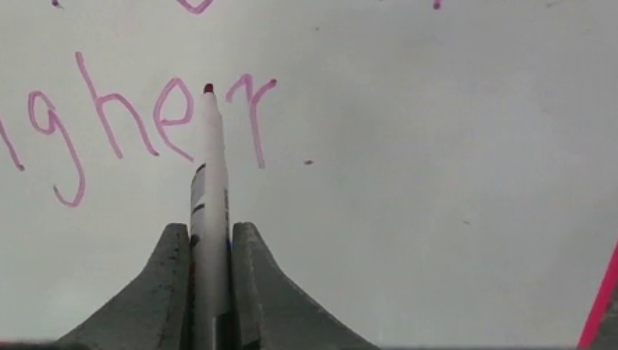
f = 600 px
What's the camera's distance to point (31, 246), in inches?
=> 12 in.
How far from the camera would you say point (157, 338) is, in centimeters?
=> 8 cm.
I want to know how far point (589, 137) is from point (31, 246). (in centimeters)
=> 27 cm.
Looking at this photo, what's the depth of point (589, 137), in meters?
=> 0.25 m.
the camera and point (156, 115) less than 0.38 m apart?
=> Yes.
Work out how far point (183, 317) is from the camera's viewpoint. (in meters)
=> 0.09 m.
